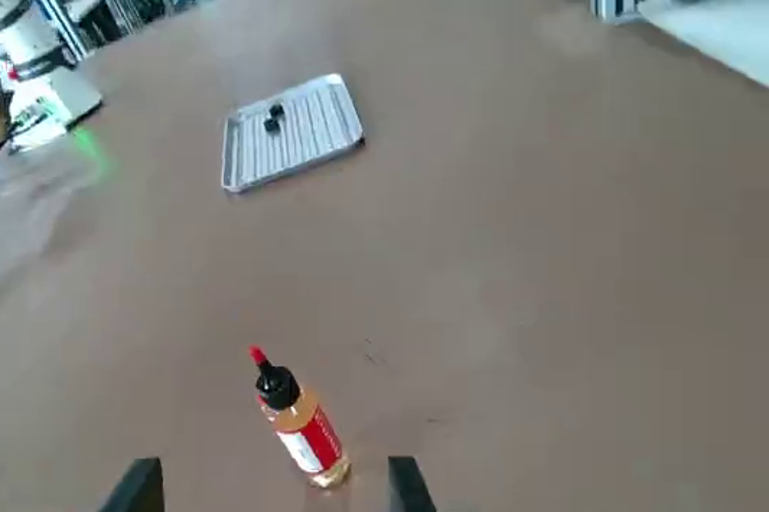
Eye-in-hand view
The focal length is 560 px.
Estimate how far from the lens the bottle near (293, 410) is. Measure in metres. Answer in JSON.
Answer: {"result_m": 0.330}
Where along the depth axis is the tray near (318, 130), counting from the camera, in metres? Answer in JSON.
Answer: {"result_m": 0.780}
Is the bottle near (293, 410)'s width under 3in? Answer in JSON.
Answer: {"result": true}
